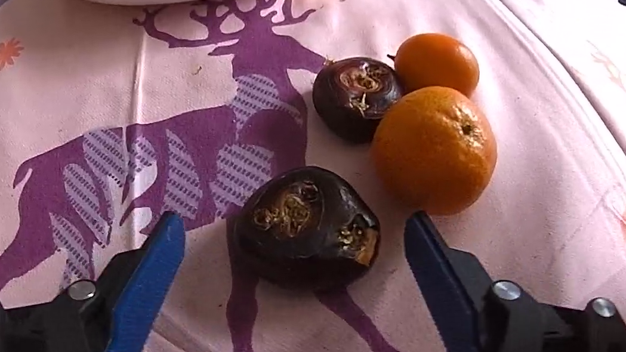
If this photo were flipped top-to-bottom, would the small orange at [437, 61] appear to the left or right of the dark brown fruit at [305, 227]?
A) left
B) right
B) right
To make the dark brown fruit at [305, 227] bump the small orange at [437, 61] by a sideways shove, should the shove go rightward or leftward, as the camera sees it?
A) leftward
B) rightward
B) rightward
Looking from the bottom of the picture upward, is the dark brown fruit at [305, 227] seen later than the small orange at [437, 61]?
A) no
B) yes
A) no
